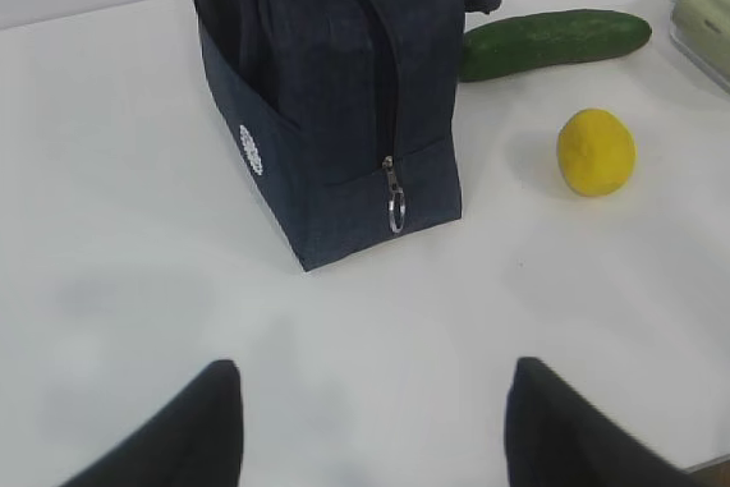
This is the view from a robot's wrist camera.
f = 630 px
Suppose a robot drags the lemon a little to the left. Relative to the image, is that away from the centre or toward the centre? Toward the centre.
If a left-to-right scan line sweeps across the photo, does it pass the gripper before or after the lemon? Before.
